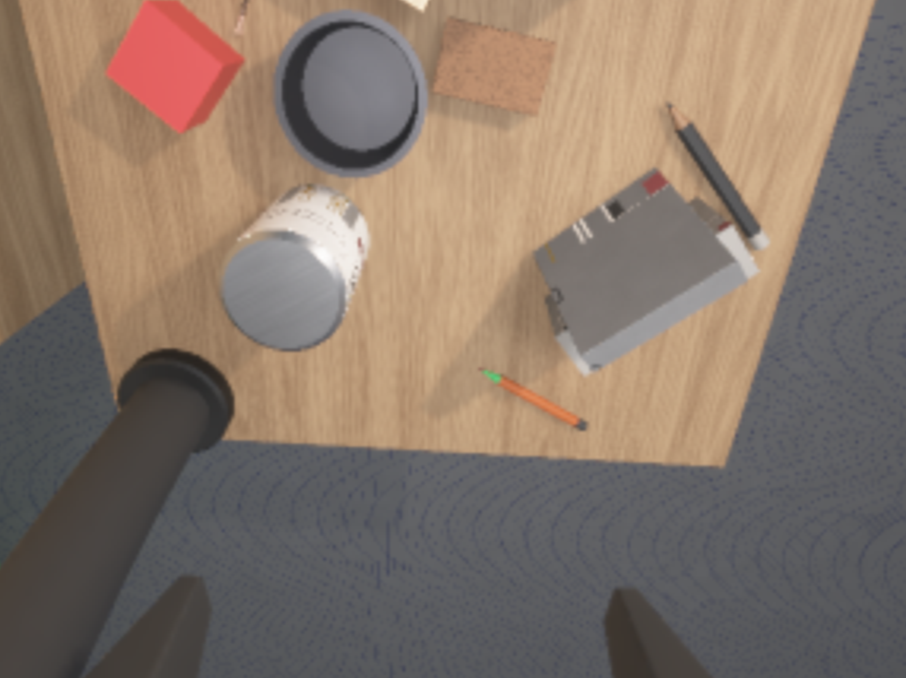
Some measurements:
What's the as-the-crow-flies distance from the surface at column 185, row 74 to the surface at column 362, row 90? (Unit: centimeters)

Approx. 10.4 cm

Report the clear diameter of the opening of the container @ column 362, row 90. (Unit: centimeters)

Approx. 7.9 cm

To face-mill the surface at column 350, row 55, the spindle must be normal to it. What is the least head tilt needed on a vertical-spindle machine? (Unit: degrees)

Approx. 0 deg

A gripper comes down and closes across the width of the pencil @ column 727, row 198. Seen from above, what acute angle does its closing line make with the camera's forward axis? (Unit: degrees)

Approx. 50 deg

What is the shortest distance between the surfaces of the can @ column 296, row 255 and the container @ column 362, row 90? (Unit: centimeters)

Approx. 2.0 cm

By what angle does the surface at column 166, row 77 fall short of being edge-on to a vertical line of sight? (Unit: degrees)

Approx. 90 deg

